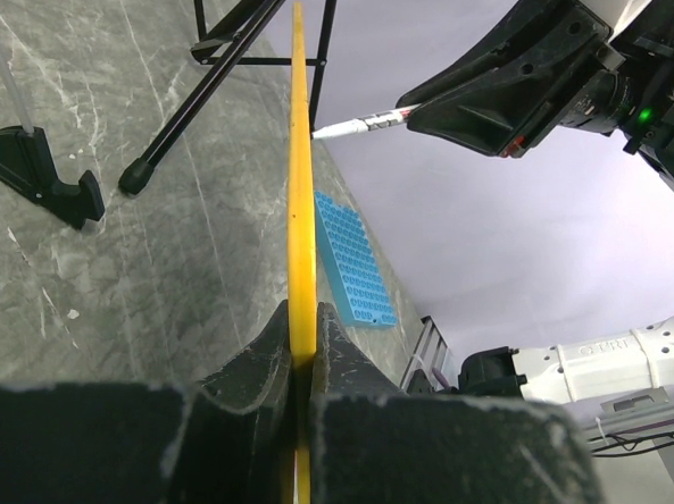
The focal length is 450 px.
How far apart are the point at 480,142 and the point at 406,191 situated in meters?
0.490

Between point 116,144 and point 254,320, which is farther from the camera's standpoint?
point 254,320

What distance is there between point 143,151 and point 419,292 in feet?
1.933

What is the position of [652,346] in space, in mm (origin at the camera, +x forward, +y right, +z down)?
(462, 330, 99)

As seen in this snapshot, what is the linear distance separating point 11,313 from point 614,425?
32.90 inches

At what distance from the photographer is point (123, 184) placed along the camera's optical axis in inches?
13.12

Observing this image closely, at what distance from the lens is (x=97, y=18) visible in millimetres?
409

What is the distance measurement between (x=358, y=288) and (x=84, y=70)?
1.252 feet

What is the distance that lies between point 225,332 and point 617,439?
70.3 cm

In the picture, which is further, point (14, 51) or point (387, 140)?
point (387, 140)

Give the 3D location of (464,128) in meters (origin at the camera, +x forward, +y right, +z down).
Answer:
(0.311, 0.088, -0.086)

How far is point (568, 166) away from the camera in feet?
2.357

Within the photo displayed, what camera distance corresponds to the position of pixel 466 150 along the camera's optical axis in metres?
0.760

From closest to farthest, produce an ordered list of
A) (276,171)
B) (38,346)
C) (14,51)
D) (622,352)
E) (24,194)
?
(38,346) → (24,194) → (14,51) → (622,352) → (276,171)

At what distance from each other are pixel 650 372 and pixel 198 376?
45.0 cm

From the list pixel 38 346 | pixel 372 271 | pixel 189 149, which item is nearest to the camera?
pixel 38 346

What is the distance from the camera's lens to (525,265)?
77.5cm

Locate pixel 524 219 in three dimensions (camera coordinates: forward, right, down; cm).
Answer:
(75.8, 31.8, -5.5)

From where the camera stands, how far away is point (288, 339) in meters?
0.105

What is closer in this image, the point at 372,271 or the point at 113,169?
the point at 113,169

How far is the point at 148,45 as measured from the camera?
459mm

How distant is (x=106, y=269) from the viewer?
0.295m

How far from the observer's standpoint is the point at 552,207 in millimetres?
740
